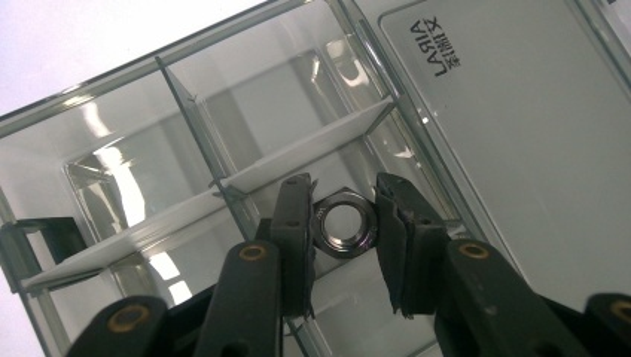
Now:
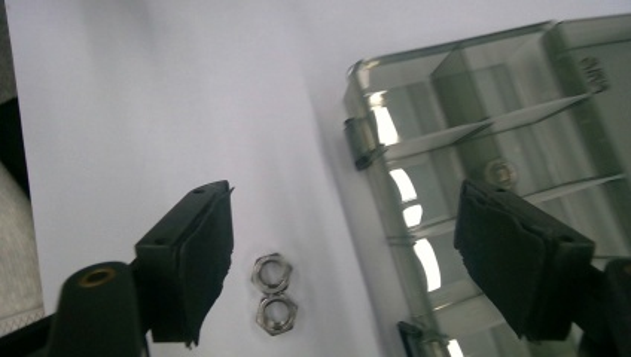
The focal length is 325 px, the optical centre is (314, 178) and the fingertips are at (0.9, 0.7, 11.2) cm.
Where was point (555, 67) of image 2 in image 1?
[365, 50]
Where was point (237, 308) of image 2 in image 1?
out of view
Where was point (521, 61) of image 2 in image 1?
[329, 43]
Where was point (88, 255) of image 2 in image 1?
out of view
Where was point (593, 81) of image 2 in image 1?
[434, 55]
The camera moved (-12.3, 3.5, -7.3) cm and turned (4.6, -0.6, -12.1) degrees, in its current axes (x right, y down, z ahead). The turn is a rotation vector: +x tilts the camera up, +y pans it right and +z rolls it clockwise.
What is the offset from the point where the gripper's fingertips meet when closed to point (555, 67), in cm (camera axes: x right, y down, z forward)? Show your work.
Same point in image 1: (365, 50)
Lens distortion: small
Corrected for the turn = (365, 50) rotated by (-4.6, 0.6, 12.1) degrees = (389, 92)
Disparity in x = 389 − 555 = -166 px
Pixels from centre = 389 − 314 = 75 px
Depth = (focal length × move right − pixels from centre × move ahead) / disparity = (325 × (-12.3) − 75 × (-7.3)) / (-166) = (-3997.5 − (-547.5)) / (-166) = -3450 / (-166) = 20.8 cm
Right of the camera ≈ 15.6 cm
Down from the camera ≈ -7.2 cm
Offset = (right, down, depth) − fingertips = (15.6, -7.2, 20.8) − (0.9, 0.7, 11.2) = (14.7, -7.9, 9.6) cm
Would closing now pinch that exact spot? no
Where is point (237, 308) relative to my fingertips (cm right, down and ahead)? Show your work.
Same point in image 1: out of view, so can't triangulate
Depth by eye ≈ 18.5 cm
Right of the camera = (x − centre x) × depth / focal length = (237 − 314) × 18.5 / 325 = -4.4 cm
Down from the camera = (y − centre y) × depth / focal length = (308 − 178) × 18.5 / 325 = 7.4 cm
Offset = (right, down, depth) − fingertips = (-4.4, 7.4, 18.5) − (0.9, 0.7, 11.2) = (-5.3, 6.7, 7.3) cm
Would closing now pinch that exact spot? no
